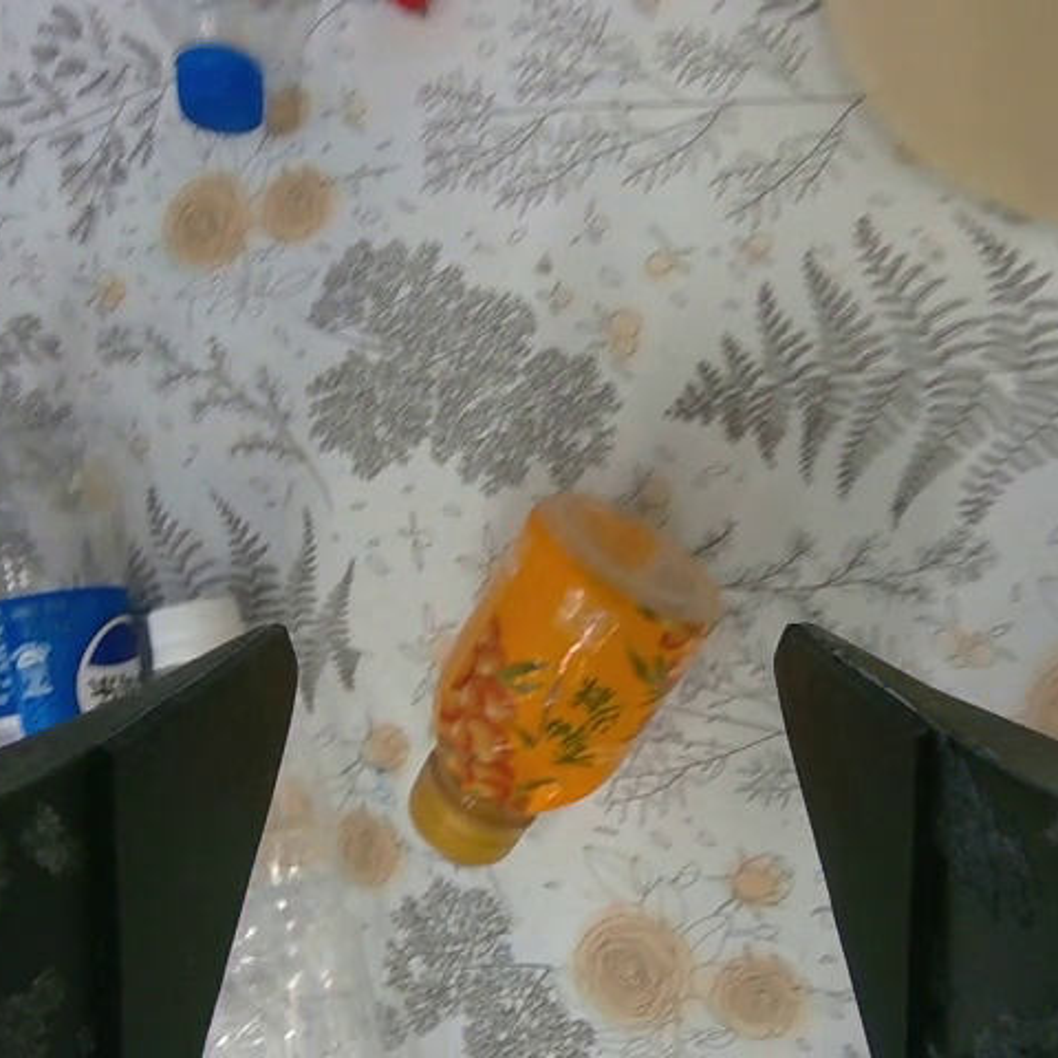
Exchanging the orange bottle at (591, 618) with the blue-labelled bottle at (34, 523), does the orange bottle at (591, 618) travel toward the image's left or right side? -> Left.
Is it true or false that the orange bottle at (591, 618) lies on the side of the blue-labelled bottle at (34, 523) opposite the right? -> False.
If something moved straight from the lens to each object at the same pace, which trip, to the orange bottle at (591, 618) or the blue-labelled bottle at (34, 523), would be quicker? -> The orange bottle.
